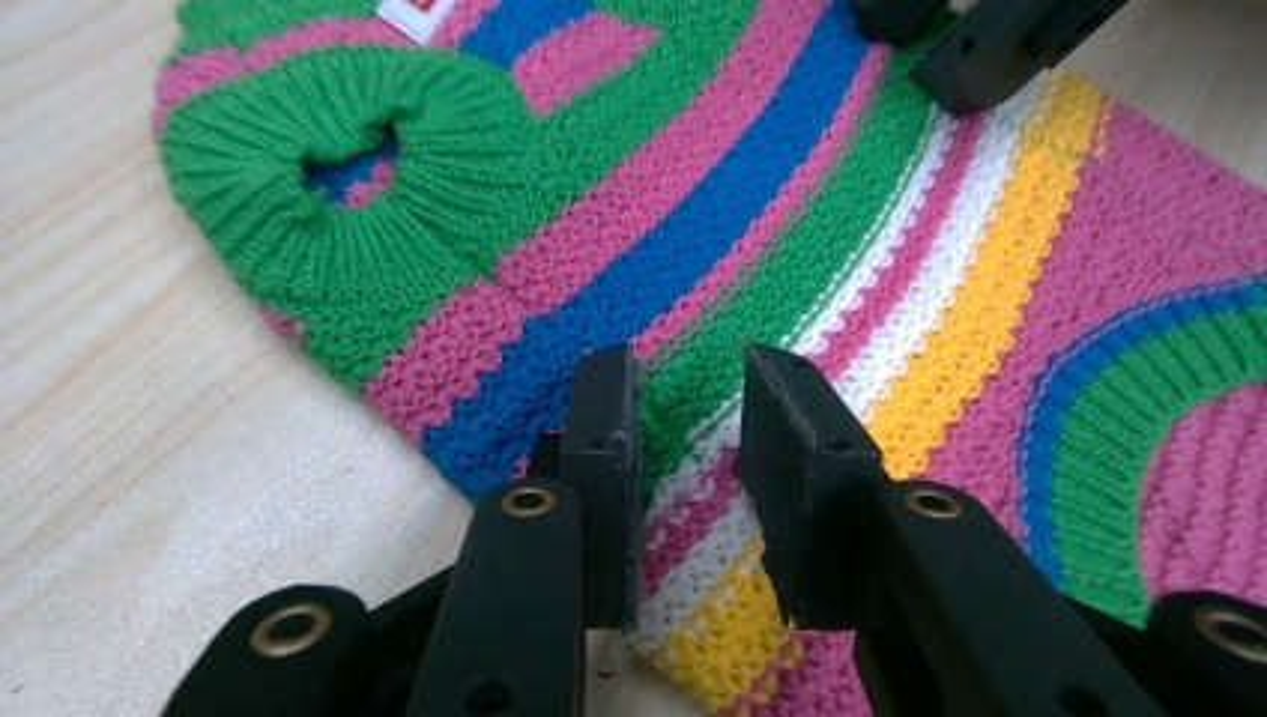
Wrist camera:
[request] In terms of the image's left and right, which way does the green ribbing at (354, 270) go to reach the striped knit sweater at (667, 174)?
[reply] right
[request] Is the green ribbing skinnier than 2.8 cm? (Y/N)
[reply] N
